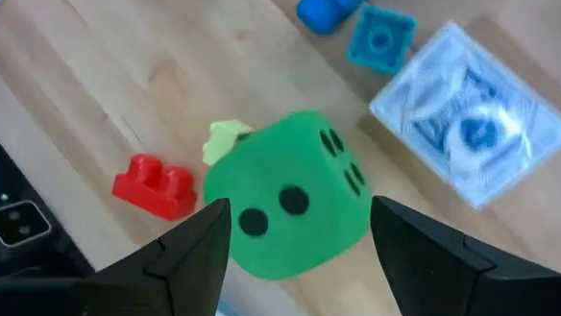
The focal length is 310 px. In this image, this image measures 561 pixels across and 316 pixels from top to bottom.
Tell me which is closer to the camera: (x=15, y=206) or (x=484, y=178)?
(x=484, y=178)

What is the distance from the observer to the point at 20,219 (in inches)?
12.14

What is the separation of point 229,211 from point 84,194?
284 mm

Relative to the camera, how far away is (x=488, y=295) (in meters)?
0.058

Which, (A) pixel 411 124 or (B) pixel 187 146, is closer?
(A) pixel 411 124

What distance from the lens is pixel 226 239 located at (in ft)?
0.316

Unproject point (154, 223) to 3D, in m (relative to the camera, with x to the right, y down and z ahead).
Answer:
(-0.120, 0.062, 0.294)

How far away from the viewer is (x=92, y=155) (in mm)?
304

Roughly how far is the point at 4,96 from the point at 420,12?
0.408m

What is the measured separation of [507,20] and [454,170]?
0.303 ft

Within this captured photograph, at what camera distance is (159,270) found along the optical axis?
60 mm

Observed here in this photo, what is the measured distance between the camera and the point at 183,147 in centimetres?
26.9

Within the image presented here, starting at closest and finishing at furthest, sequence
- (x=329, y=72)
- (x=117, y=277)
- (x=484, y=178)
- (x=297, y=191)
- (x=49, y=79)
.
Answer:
(x=117, y=277) → (x=297, y=191) → (x=484, y=178) → (x=329, y=72) → (x=49, y=79)

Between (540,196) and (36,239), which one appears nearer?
(540,196)

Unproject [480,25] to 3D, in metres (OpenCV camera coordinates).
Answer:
(0.120, -0.080, 0.188)

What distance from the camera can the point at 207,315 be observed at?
0.255ft

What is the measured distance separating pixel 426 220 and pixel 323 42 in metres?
0.165

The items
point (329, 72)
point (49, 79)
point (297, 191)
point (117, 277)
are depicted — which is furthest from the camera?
point (49, 79)

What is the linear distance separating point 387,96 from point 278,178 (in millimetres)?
89

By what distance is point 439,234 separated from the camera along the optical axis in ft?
0.251

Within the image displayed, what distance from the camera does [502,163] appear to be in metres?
0.180

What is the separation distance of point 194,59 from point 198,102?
0.113 feet

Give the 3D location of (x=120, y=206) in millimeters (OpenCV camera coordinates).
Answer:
(-157, 48, 304)
